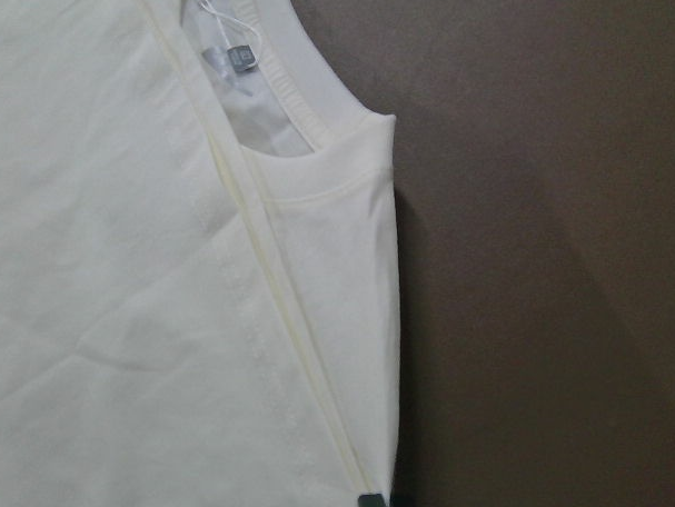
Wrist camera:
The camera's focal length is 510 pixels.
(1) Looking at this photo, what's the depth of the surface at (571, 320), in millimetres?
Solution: 214 millimetres.
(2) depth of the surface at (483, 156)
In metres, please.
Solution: 0.229 metres.
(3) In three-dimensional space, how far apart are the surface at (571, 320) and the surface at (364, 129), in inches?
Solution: 4.8 inches.
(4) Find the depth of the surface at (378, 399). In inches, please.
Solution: 7.3 inches.
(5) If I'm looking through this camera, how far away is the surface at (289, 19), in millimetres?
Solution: 250 millimetres.
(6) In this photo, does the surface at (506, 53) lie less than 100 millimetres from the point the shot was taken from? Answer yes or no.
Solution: No.
